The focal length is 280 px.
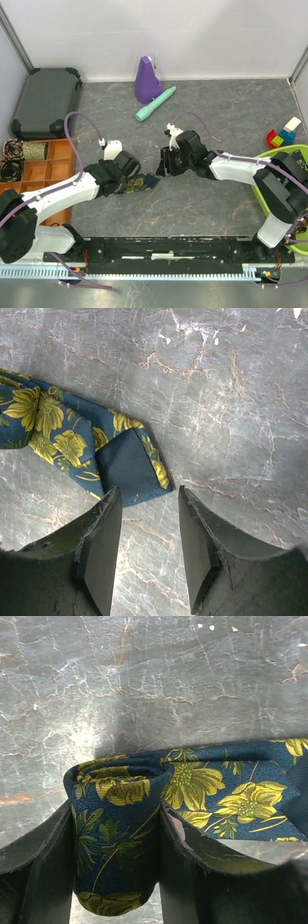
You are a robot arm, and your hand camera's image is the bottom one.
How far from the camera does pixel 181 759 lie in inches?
7.10

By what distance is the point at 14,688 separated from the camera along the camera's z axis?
0.568 ft

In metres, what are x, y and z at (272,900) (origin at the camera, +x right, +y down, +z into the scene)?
(0.018, 0.020, 0.045)

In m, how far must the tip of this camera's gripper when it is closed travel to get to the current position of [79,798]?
0.043

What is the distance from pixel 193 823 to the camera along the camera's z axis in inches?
7.28

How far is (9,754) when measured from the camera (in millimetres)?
181

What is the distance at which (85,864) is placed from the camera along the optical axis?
0.365 feet

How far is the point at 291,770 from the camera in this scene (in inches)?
7.30

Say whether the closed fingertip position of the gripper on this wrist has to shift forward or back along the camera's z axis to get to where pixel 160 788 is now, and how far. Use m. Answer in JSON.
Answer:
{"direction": "back", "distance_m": 0.028}

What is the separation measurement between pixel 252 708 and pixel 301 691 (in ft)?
0.100

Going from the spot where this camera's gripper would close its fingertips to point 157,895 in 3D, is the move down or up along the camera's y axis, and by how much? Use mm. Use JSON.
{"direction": "down", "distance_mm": 75}

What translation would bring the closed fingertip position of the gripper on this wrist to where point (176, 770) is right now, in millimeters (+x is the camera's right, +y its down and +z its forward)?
(34, -19, 30)

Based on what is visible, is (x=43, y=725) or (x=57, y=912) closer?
(x=57, y=912)

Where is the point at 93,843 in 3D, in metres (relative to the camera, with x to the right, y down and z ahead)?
(-0.024, 0.029, 0.108)

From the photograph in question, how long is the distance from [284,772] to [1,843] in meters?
0.202

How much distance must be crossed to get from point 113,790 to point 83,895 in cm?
5.0

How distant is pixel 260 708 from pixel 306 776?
0.171 ft

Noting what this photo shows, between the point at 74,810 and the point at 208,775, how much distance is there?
96 mm

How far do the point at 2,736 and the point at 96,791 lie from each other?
0.116 meters

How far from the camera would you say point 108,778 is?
120 millimetres

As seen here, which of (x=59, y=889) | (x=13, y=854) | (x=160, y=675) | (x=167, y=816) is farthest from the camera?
(x=160, y=675)

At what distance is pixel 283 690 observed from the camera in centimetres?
18.3

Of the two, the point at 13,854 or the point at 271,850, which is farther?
the point at 271,850

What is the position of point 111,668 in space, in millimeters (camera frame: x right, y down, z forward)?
(-27, -65, 174)

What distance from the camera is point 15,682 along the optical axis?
173 mm

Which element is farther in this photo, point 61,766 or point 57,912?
point 61,766

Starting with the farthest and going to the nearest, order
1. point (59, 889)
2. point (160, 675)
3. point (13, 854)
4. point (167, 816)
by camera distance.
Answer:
point (160, 675), point (167, 816), point (59, 889), point (13, 854)
